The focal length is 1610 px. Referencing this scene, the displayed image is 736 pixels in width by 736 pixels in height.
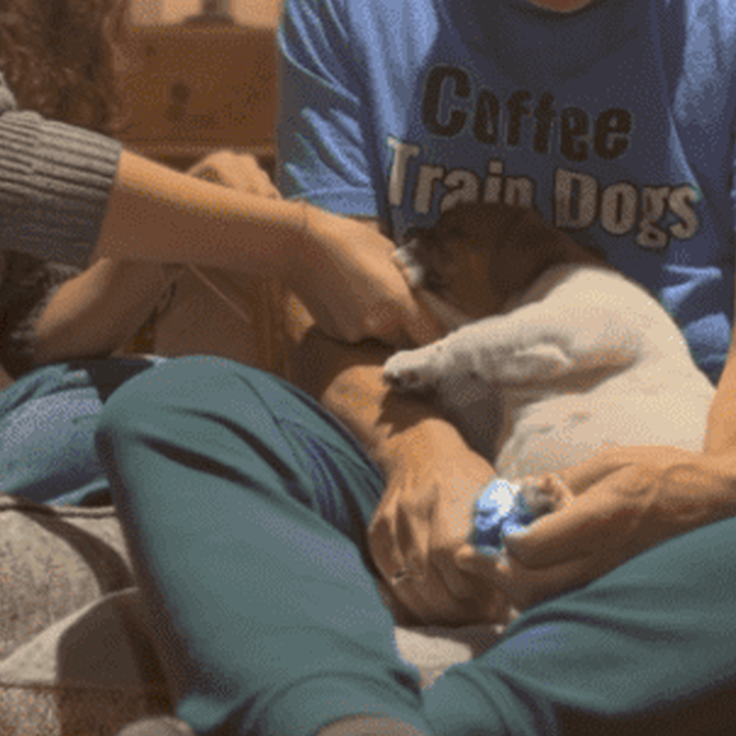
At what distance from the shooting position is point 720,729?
846mm

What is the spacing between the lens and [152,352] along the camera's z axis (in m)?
1.42

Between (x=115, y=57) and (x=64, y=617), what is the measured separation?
0.47m

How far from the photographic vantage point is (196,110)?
249 cm

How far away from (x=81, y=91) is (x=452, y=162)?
1.04 feet

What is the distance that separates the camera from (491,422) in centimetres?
106

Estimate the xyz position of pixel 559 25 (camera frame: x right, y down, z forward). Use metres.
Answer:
(0.13, -0.23, 1.08)

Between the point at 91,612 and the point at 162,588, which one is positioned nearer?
the point at 162,588

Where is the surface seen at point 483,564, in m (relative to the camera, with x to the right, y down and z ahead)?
(0.06, 0.11, 0.88)

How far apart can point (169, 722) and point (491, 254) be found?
1.37ft

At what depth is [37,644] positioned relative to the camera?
1015mm

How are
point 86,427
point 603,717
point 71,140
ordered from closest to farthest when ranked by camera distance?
point 603,717
point 71,140
point 86,427

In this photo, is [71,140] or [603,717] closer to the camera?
[603,717]

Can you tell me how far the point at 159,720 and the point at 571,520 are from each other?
0.81 ft

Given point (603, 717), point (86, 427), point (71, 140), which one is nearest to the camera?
point (603, 717)

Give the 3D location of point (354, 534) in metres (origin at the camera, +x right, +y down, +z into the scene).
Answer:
(-0.01, 0.10, 1.00)

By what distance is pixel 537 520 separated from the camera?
88 centimetres

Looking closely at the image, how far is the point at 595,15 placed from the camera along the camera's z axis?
1083 mm

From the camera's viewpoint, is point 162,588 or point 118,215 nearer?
point 162,588

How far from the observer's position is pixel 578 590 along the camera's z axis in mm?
846

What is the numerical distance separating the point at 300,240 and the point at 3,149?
7.4 inches

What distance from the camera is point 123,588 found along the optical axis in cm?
108

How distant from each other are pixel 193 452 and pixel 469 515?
0.52 ft
